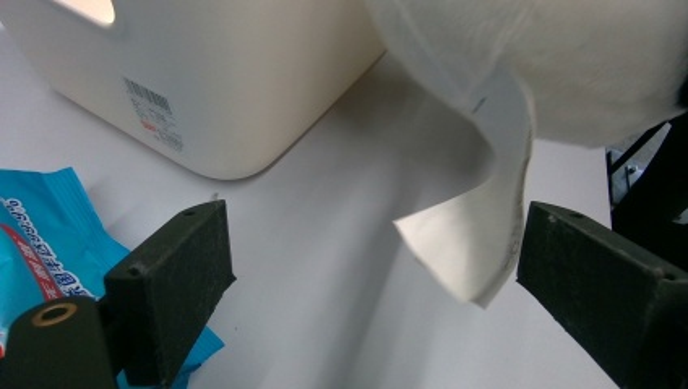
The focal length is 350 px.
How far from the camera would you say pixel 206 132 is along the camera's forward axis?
6.23 inches

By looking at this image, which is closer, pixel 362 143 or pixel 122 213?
pixel 122 213

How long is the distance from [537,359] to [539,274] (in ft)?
0.38

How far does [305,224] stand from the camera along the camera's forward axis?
19.7 centimetres

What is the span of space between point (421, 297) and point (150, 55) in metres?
0.16

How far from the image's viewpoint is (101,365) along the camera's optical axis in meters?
0.05

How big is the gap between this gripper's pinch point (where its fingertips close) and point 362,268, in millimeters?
80

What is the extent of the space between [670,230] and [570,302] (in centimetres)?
46.7

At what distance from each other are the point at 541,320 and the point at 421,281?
6.7 cm

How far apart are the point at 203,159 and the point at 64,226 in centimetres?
6.4

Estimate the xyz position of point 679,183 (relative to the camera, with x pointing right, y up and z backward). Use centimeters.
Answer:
(40.6, 1.3, -42.4)

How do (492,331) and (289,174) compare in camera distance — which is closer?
(492,331)

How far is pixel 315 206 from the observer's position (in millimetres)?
206

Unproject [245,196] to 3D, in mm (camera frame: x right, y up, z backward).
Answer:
(-56, -1, -202)

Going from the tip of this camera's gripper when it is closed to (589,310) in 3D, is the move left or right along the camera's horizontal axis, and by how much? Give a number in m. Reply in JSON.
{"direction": "right", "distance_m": 0.041}

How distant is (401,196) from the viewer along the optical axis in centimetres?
22.0

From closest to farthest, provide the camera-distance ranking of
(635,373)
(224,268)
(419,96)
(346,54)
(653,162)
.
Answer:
1. (635,373)
2. (224,268)
3. (346,54)
4. (419,96)
5. (653,162)

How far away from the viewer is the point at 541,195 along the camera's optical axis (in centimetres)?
24.1

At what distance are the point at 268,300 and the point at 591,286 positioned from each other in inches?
5.31

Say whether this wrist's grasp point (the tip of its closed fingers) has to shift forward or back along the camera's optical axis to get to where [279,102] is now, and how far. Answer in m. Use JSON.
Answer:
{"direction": "forward", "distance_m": 0.053}

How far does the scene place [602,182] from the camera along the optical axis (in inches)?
10.20

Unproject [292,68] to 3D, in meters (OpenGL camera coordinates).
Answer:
(-0.023, 0.057, -0.159)

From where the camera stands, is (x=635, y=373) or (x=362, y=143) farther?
(x=362, y=143)

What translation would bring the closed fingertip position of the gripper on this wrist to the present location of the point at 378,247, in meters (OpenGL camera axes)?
(0.010, -0.022, -0.083)

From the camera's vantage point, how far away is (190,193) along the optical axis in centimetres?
19.6

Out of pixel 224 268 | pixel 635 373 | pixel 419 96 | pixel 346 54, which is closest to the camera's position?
pixel 635 373

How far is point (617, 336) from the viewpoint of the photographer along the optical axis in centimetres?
6.6
